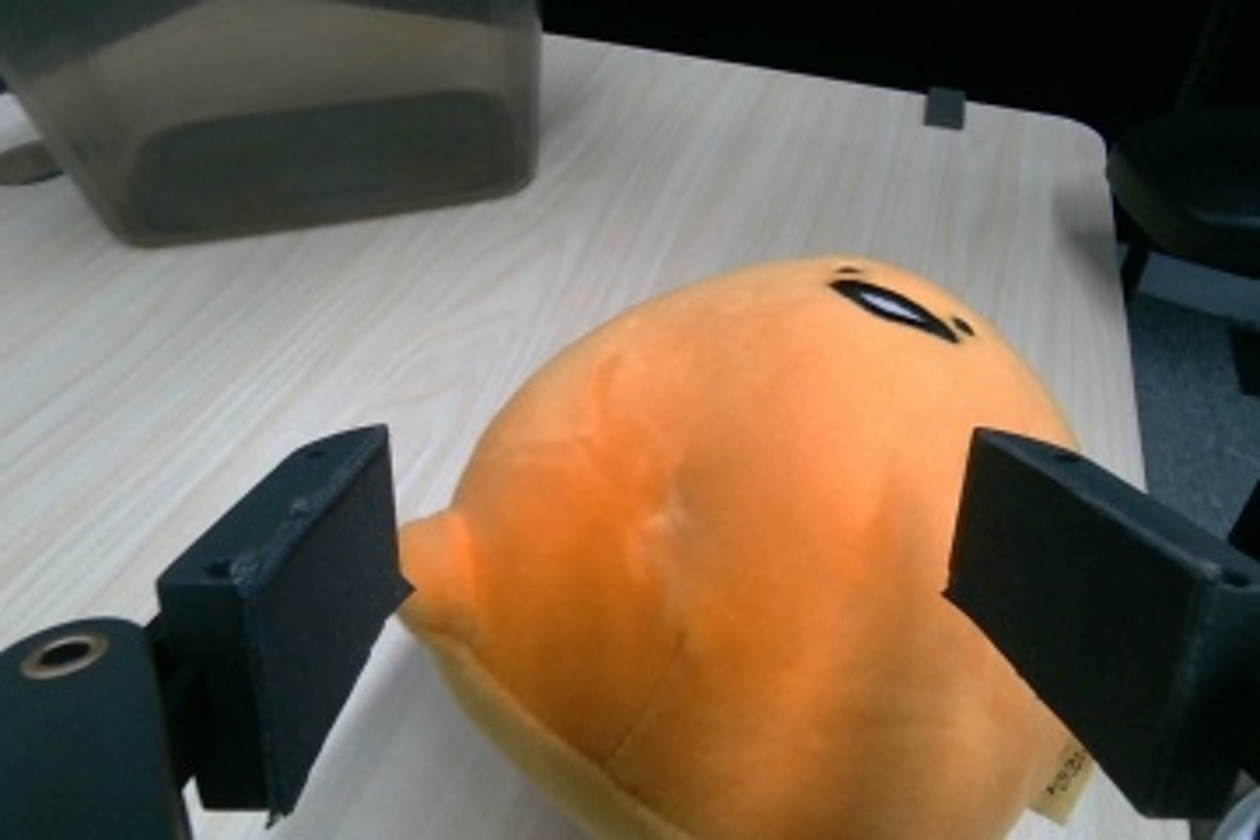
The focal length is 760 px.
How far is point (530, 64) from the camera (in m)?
0.327
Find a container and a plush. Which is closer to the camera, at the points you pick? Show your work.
Container: pixel (239, 117), depth ≈ 30.4 cm
Plush: pixel (684, 621), depth ≈ 11.7 cm
Depths: 11.7 < 30.4
Answer: plush
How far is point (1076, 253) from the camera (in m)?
0.336
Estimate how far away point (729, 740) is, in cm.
11.3
